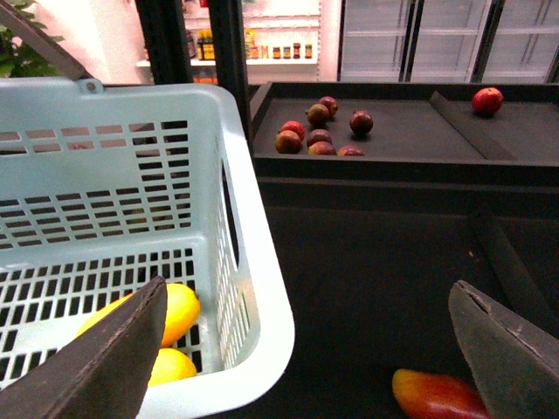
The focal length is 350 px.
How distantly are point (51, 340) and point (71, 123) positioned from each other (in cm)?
21.4

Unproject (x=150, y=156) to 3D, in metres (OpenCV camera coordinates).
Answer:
(-0.131, -0.058, 0.350)

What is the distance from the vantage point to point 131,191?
377mm

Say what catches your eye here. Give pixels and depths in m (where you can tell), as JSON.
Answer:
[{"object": "mango", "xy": [180, 310], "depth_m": 0.321}, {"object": "red-yellow fruit", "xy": [436, 394]}]

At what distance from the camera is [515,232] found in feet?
2.550

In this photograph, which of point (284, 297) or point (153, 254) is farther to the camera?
point (153, 254)

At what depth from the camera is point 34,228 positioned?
0.369m

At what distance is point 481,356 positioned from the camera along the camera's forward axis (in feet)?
0.283

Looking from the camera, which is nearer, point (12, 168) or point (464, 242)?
point (12, 168)

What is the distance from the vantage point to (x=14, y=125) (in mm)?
299

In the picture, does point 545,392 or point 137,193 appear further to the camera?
point 137,193

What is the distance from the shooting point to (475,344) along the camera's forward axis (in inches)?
3.49

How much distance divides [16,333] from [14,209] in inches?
4.94

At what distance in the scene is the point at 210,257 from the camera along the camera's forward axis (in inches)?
15.18

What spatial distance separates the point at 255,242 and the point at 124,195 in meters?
0.217

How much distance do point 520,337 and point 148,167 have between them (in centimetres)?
34.9

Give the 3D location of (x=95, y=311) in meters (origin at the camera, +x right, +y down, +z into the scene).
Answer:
(-0.193, 0.102, 0.361)

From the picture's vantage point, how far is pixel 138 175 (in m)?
0.360
